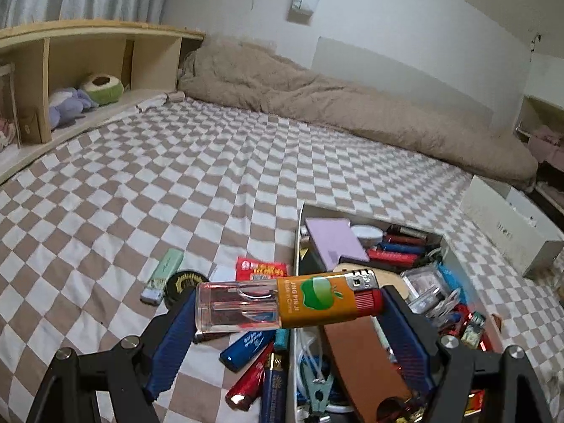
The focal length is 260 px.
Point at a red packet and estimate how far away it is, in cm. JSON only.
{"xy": [248, 269], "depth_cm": 31.1}
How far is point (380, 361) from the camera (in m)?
0.178
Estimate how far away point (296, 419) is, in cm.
13.9
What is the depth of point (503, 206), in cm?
49.7
